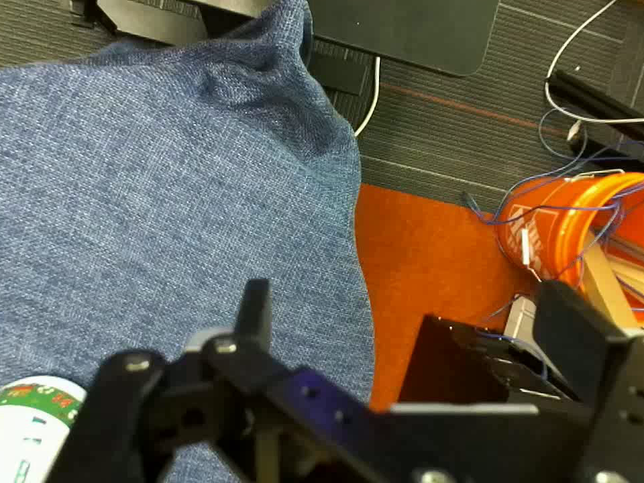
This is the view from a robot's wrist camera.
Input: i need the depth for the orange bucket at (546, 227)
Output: Estimated at 153.4 cm.
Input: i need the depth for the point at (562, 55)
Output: Estimated at 173.6 cm.
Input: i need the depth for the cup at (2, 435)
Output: Estimated at 43.0 cm.
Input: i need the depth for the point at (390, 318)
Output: Estimated at 171.5 cm.
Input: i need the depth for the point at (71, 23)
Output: Estimated at 114.9 cm.
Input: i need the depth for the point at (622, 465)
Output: Estimated at 7.3 cm.
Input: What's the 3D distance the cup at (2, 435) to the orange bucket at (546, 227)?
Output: They're about 148.7 cm apart.
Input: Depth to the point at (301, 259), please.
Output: 56.1 cm, roughly.
